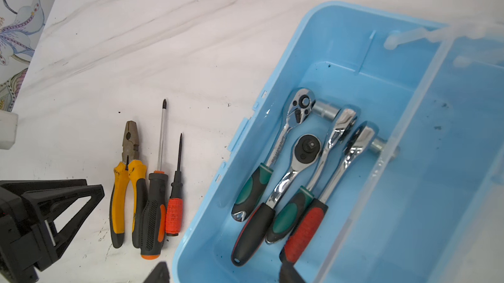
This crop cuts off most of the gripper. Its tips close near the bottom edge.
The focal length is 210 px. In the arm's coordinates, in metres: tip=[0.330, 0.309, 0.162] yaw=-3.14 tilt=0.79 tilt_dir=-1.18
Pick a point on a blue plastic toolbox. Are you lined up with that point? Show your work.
Blue plastic toolbox: at (407, 201)
Spot straight below the gripper: (265, 241)
Gap right in the image ≈ 0.128 m
Gap up in the image ≈ 0.034 m
Image right, in the arm's axes = (cos(yaw), sin(yaw)) = (cos(-3.14), sin(-3.14)) = (-1.000, -0.002)
Image up, in the arm's axes = (-sin(yaw), cos(yaw)) = (0.002, -1.000)
Move = gap right * image right + gap up * image up = 0.128 * (-1.000, -0.002) + 0.034 * (0.002, -1.000) = (-0.128, -0.034) m
Goal = tip + move = (0.330, 0.309) + (-0.128, -0.034) = (0.202, 0.275) m
Distance to move = sqrt((-0.128)^2 + (-0.034)^2) = 0.132 m
Lined up (within 0.02 m)? 0.132 >= 0.02, so no
